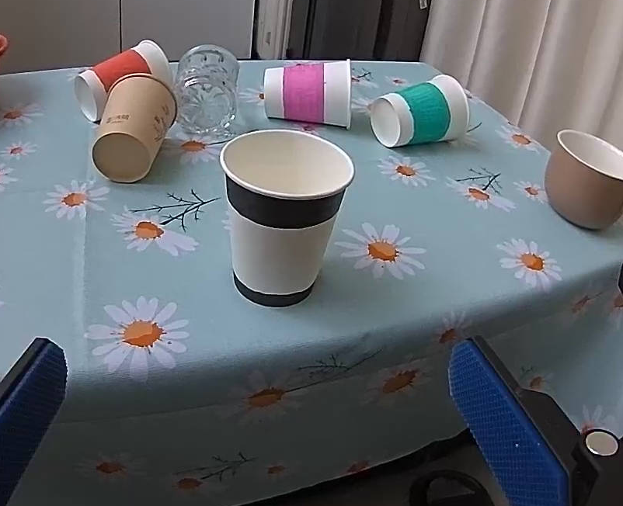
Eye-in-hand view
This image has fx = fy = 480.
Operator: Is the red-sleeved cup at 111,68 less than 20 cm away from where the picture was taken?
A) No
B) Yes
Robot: A
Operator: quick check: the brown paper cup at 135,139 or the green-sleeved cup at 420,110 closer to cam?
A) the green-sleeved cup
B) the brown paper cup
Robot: B
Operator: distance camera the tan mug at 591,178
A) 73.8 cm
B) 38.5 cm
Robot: B
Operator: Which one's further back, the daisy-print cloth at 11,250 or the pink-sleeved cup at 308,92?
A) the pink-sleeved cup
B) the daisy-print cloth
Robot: A
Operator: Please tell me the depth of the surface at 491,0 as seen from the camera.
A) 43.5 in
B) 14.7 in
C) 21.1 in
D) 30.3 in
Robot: A
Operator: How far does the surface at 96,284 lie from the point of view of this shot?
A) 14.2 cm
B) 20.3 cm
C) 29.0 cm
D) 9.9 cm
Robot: C
